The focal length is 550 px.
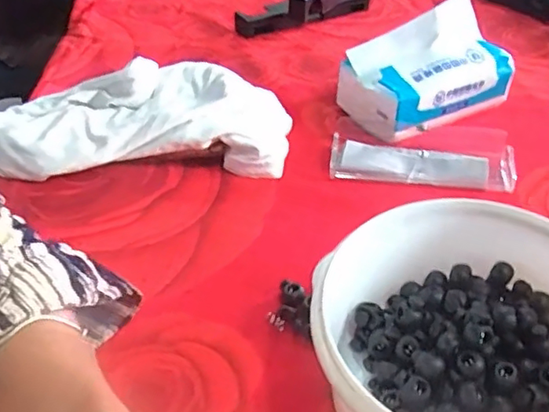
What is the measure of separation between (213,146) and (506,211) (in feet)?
0.83

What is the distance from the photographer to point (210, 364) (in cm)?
33.4

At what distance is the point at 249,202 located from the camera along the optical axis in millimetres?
450

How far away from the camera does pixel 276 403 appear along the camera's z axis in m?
0.31

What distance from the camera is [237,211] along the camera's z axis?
44.2cm

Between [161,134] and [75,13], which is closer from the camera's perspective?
[161,134]

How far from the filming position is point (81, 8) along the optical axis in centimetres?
77.2

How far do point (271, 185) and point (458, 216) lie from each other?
7.14 inches

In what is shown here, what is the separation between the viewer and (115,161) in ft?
1.56

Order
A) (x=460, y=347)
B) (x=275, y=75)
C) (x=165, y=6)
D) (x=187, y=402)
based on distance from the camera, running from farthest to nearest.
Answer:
1. (x=165, y=6)
2. (x=275, y=75)
3. (x=187, y=402)
4. (x=460, y=347)

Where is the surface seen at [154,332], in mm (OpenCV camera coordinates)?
(-71, 77, 355)

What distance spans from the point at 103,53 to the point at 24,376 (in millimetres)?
472

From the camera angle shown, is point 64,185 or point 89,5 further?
point 89,5

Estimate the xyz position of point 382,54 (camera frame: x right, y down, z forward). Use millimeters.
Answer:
(101, -141, 507)

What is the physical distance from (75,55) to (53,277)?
0.42m

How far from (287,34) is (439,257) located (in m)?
0.44

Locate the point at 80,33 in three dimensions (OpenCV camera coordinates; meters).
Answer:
(-0.221, -0.202, 0.692)

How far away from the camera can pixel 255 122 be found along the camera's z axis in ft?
1.53

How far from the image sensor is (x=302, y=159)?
493 mm

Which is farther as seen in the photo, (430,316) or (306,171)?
(306,171)

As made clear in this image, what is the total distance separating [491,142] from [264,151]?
0.632 feet

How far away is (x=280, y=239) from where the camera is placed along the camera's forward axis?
0.41m

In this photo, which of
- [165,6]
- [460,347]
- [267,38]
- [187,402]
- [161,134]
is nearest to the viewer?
[460,347]
